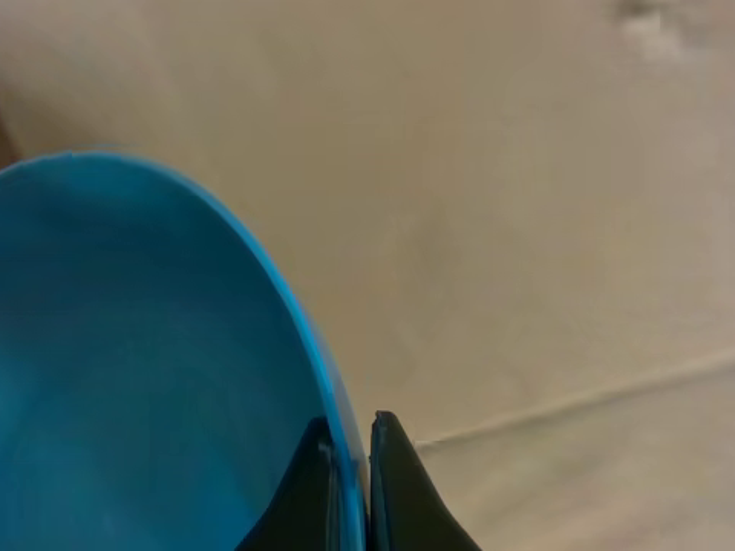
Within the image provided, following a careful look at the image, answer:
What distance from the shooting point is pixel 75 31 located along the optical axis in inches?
11.38

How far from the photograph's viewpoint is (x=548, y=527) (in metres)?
0.221

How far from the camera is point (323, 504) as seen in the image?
6.4cm

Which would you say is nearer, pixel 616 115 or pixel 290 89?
pixel 616 115

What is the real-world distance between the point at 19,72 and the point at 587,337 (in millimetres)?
386

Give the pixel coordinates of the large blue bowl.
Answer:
[77,352]

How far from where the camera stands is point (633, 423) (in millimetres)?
189

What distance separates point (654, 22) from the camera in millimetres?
151

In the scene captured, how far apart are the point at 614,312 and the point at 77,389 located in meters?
0.185

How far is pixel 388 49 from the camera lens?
7.69 inches

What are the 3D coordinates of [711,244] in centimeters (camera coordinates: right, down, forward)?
(11.1, -1.0, 16.0)

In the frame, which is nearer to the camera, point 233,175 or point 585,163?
point 585,163

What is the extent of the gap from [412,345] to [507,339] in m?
0.045

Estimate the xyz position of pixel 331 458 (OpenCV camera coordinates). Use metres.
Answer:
(-0.006, 0.029, 0.078)

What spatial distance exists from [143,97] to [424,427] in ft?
0.763

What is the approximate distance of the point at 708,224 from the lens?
6.26 inches

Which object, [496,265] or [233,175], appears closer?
[496,265]

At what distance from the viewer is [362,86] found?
8.07 inches
